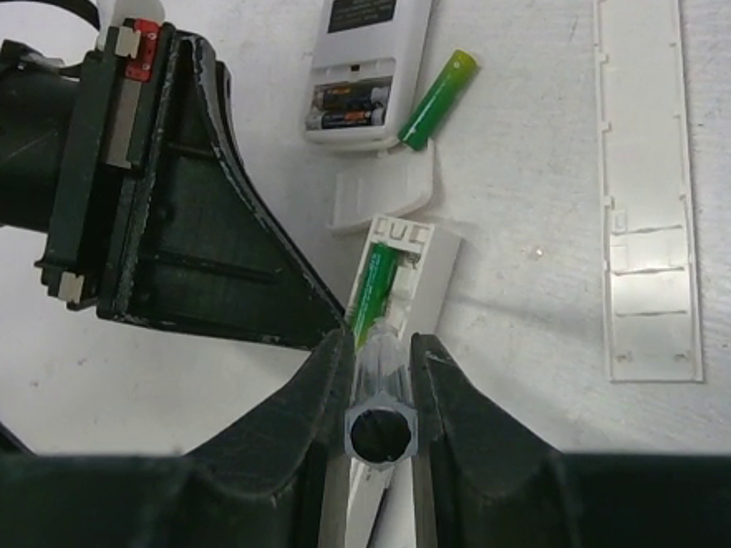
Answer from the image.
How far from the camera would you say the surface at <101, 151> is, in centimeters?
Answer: The camera is 21.1 centimeters from the surface at <101, 151>.
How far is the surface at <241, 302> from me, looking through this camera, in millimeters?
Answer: Close to 233 millimeters.
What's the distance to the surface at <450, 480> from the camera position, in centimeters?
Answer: 6.9 centimeters or so.
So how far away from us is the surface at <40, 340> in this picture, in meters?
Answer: About 0.426 meters.
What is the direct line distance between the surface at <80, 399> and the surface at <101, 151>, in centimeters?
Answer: Estimated: 22.2 centimeters.
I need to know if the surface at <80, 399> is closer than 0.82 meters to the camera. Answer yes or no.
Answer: Yes
